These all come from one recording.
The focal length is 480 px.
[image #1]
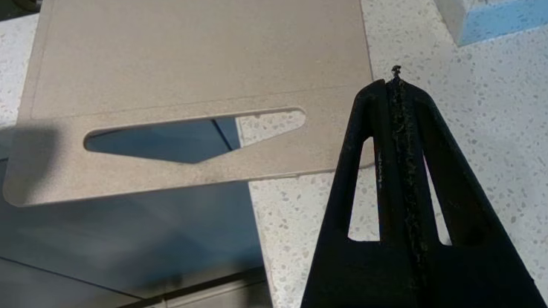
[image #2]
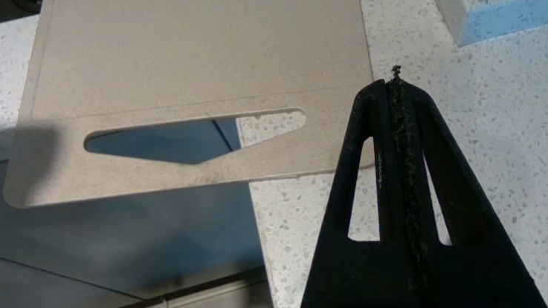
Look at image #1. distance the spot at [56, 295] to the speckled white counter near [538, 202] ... 67.1 centimetres
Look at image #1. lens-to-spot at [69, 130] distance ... 32.8 centimetres
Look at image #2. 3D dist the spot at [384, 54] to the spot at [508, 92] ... 8.9 centimetres
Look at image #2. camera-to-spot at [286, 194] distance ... 30.1 centimetres
